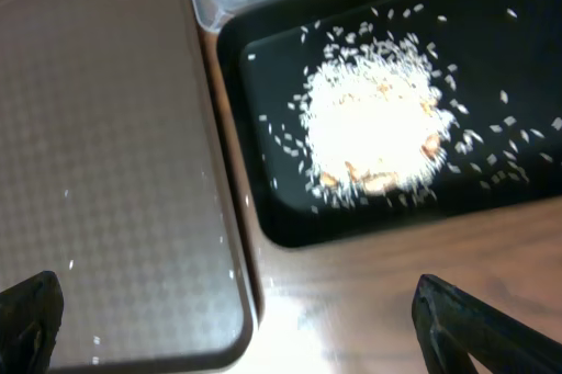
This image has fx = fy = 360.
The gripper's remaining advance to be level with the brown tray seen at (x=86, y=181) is 10 inches.
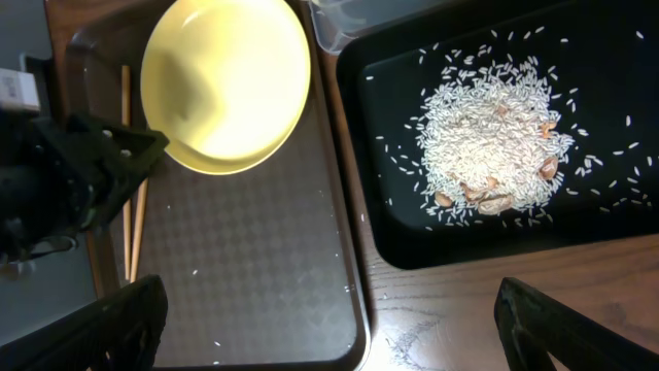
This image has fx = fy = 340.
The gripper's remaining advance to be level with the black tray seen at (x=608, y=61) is 8 inches.
